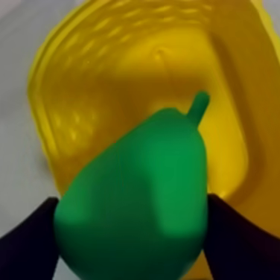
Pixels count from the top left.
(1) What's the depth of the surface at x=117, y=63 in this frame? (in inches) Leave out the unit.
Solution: 12.3
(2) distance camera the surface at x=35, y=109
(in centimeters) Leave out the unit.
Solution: 23.5
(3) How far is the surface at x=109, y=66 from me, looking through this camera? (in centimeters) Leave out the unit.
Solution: 30.7
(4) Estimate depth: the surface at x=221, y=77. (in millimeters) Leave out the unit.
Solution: 292
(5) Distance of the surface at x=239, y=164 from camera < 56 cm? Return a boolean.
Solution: true
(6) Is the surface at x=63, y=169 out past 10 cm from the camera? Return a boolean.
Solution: true
